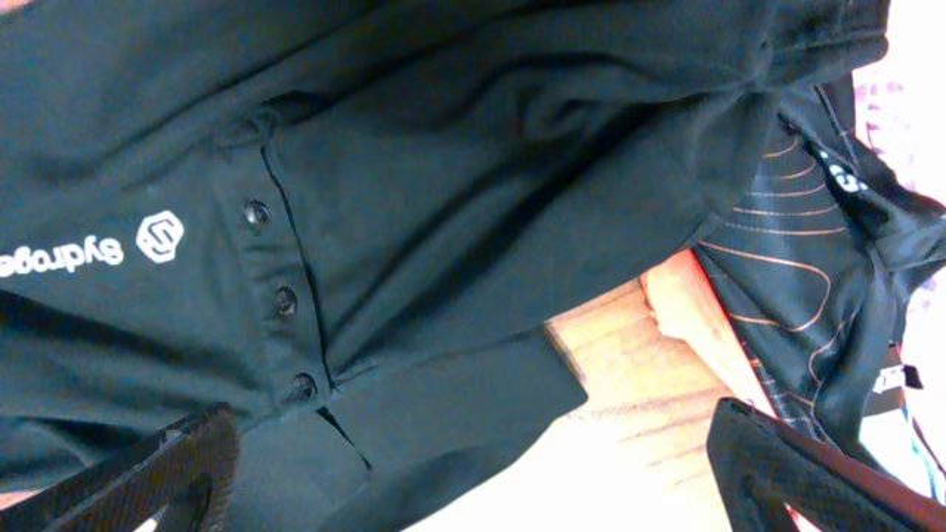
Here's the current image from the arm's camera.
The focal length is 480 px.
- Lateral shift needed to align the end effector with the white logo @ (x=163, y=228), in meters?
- 0.145 meters left.
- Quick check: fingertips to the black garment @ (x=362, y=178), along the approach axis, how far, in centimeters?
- 15.4 centimeters.
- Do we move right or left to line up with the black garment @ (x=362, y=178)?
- Left.
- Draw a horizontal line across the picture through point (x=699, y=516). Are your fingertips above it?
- Yes.
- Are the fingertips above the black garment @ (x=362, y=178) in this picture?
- No.
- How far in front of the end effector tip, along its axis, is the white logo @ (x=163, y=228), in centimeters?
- 13.8 centimeters.
